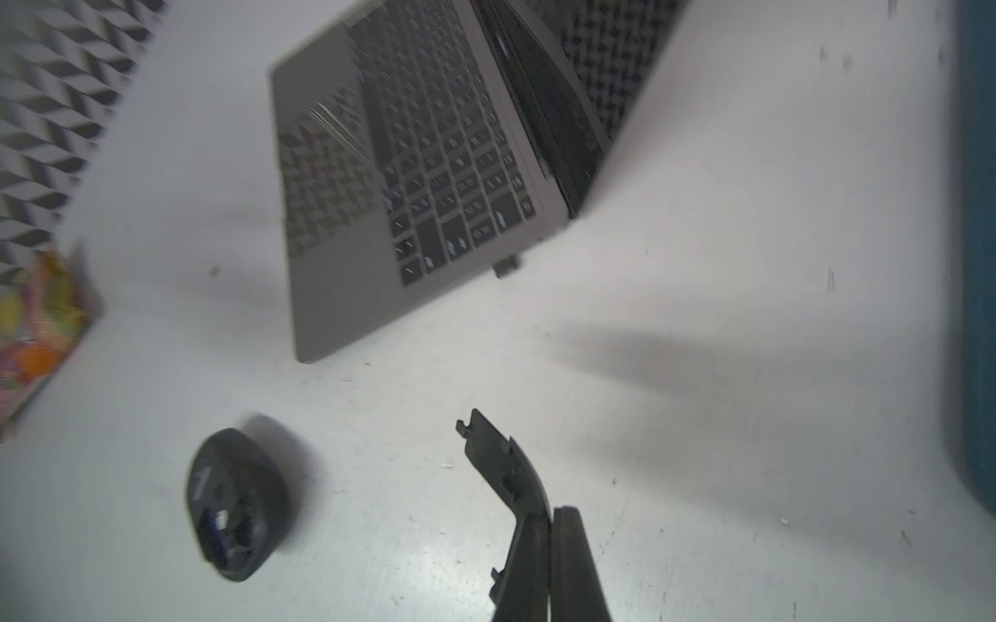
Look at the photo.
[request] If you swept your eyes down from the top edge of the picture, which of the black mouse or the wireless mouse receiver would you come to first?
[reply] the wireless mouse receiver
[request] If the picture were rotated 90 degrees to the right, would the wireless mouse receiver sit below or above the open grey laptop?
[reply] below
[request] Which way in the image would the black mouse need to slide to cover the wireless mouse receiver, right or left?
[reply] right
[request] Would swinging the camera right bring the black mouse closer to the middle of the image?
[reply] no
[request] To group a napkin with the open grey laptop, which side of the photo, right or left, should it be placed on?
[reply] left
